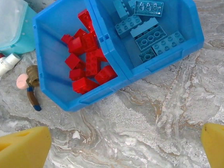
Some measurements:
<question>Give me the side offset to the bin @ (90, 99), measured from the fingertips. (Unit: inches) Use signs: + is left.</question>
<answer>+2.8</answer>
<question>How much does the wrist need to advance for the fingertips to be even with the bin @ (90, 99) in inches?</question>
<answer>7.9</answer>
